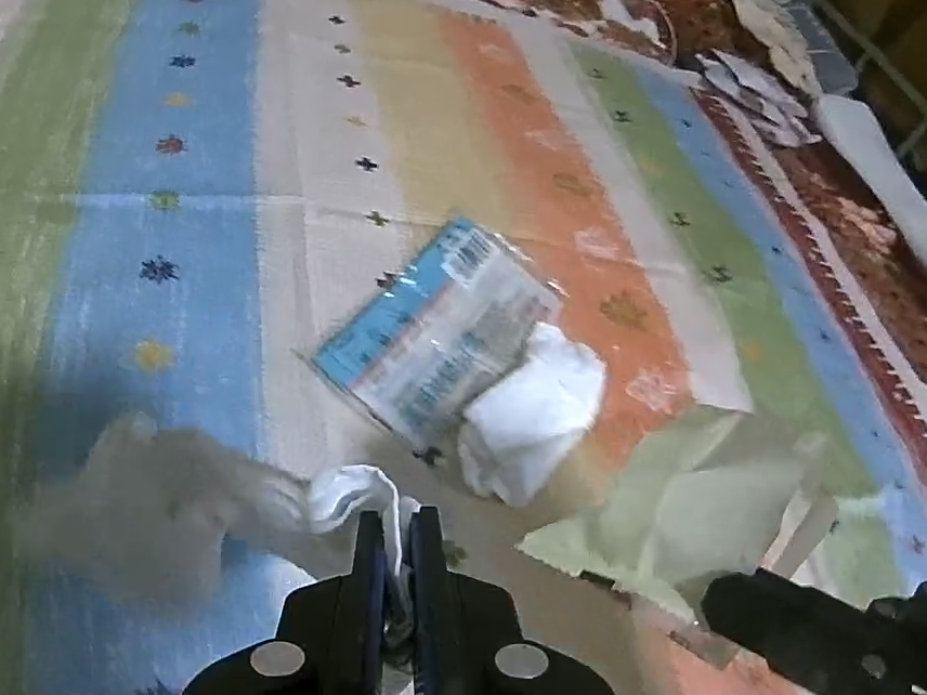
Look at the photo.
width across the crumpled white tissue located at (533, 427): 6.2 cm
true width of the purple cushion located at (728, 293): can't see any purple cushion
